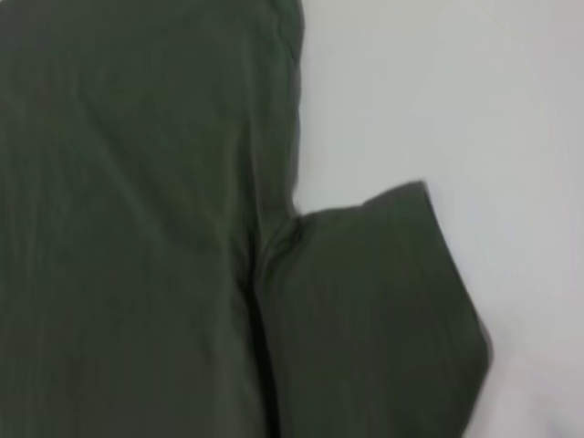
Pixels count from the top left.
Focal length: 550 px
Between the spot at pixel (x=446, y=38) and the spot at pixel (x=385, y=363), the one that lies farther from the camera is the spot at pixel (x=446, y=38).
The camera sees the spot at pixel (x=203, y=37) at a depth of 17.1 in.
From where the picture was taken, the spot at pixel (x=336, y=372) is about 10.9 in away.
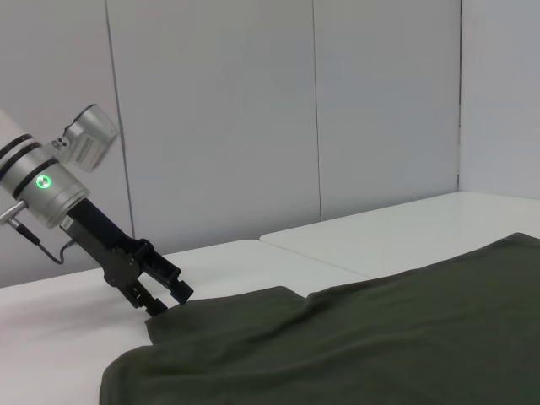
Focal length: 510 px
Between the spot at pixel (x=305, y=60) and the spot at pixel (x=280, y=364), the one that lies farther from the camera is the spot at pixel (x=305, y=60).
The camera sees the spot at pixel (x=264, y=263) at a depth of 31.2 in.
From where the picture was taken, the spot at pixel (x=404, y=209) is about 44.2 in away.
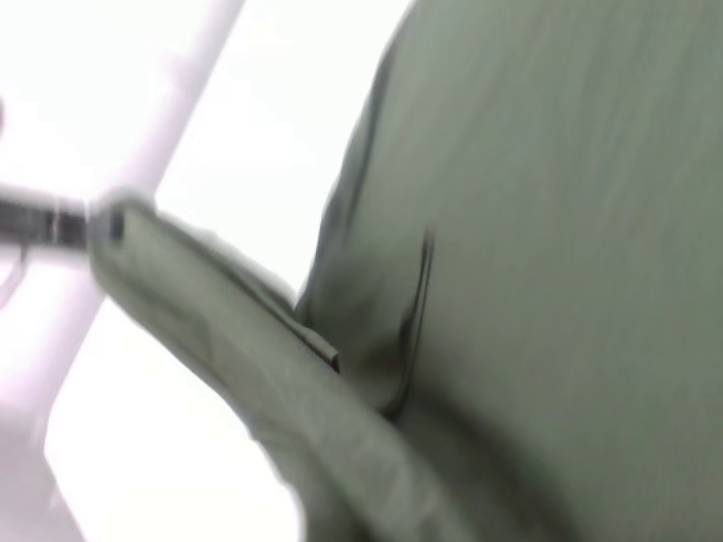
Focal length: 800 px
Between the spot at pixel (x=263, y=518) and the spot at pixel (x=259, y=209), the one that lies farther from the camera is the spot at pixel (x=259, y=209).
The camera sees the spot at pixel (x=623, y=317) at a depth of 13.4 in.
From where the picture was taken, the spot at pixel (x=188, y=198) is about 31.0 in away.
